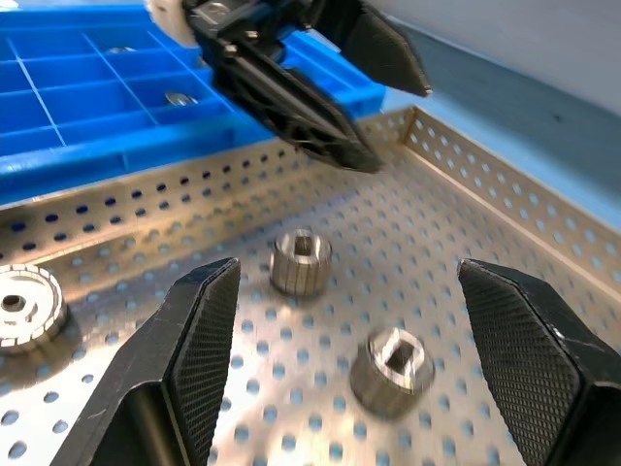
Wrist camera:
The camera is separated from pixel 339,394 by 18.4 cm.
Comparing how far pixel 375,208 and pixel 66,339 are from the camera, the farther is pixel 375,208.
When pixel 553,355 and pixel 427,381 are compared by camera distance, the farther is pixel 427,381.
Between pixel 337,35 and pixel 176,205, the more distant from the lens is pixel 176,205.
